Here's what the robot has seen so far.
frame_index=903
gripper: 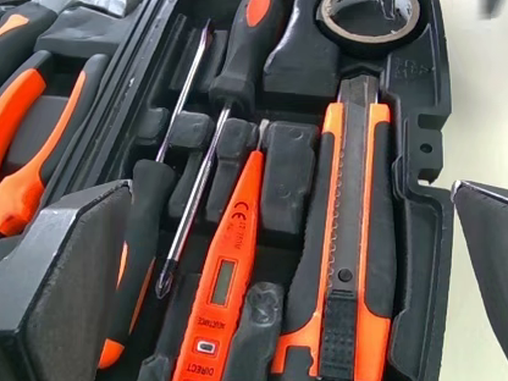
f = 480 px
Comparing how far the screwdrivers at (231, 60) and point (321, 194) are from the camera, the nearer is point (321, 194).
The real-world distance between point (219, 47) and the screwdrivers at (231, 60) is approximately 21 mm.
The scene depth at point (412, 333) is 160 mm.
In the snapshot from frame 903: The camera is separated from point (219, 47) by 249 mm.
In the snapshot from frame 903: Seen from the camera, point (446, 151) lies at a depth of 224 mm.
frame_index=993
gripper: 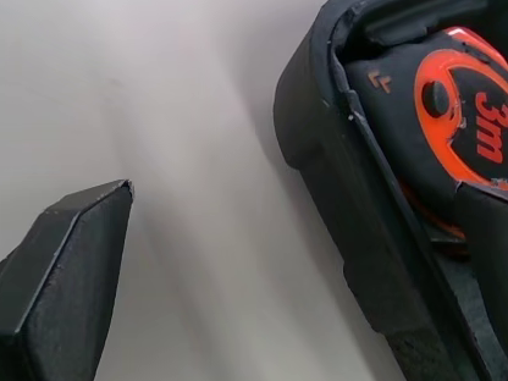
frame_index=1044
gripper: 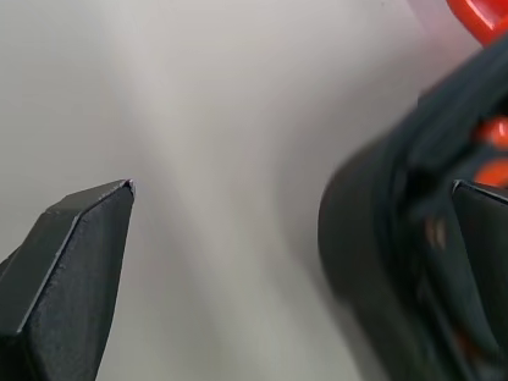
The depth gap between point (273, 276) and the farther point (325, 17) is 29 mm.
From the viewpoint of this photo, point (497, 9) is 165 mm away.
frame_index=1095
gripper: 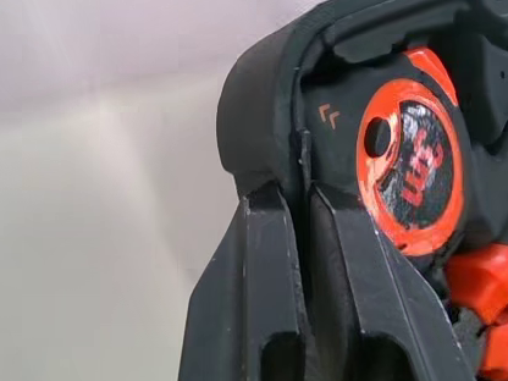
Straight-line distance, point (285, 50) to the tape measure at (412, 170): 48 mm.
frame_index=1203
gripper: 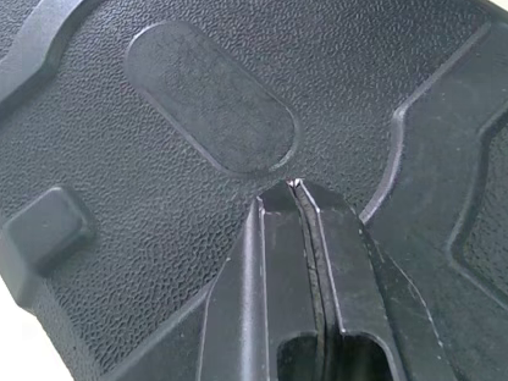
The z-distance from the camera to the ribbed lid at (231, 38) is 133 mm.
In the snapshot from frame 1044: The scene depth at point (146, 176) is 122 mm.
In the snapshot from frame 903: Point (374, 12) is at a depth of 252 mm.
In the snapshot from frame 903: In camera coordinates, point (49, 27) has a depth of 269 mm.
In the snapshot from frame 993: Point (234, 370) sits 104 mm from the camera.
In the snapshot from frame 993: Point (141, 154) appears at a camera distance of 112 mm.
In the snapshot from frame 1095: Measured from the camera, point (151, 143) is 196 mm away.
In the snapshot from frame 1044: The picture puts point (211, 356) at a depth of 114 mm.
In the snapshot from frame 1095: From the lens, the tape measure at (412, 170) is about 125 mm away.
